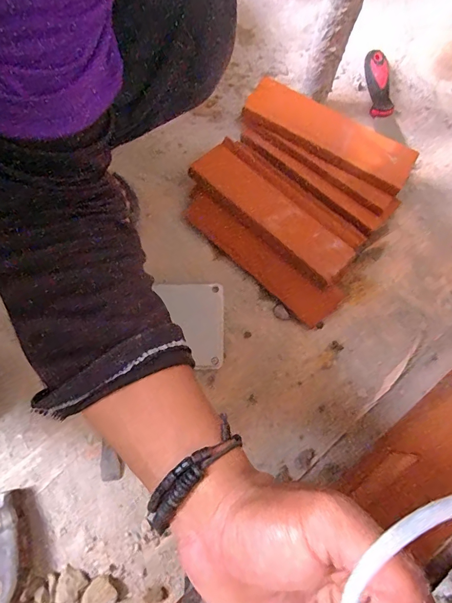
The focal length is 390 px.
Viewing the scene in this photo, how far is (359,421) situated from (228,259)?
0.860 ft

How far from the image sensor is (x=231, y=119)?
60.7 cm

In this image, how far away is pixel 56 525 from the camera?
44.0 cm

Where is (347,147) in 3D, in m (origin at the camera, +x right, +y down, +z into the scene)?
(0.159, -0.202, 0.509)

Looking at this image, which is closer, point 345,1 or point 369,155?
point 345,1

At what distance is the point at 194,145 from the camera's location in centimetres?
59.6

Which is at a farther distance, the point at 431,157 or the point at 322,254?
the point at 431,157

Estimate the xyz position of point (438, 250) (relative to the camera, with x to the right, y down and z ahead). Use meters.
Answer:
(0.303, -0.072, 0.555)

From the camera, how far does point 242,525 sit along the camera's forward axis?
16.8cm

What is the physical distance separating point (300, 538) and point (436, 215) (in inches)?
21.65

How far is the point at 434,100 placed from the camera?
2.058 ft

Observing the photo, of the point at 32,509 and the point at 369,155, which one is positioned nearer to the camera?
the point at 32,509

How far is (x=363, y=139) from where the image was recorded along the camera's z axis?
0.513 m

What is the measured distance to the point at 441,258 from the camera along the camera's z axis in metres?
0.551

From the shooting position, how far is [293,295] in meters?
0.485

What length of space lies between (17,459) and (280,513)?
0.412m

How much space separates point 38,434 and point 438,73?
0.805 m

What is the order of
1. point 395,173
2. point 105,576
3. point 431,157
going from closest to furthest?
point 105,576
point 395,173
point 431,157

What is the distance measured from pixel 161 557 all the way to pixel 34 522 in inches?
5.88

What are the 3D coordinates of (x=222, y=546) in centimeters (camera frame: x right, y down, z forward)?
(-0.2, 11.0, 17.5)

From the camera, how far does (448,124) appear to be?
2.013 feet

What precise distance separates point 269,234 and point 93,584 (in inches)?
17.24

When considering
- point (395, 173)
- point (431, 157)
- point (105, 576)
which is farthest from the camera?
point (431, 157)
